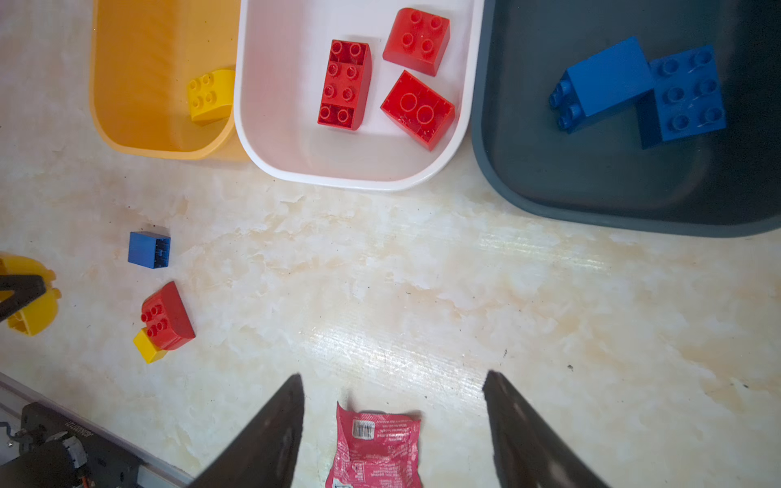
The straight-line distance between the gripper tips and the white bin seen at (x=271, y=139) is 193 millimetres.
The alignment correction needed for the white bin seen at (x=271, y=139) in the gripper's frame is 93 millimetres to the left and 53 millimetres up.
